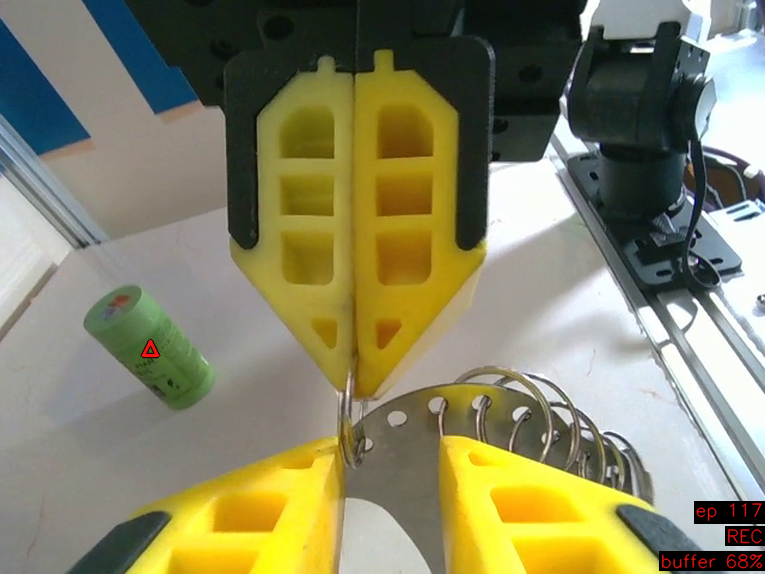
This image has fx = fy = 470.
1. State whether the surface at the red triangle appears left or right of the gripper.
left
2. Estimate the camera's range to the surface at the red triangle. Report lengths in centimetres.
36.3
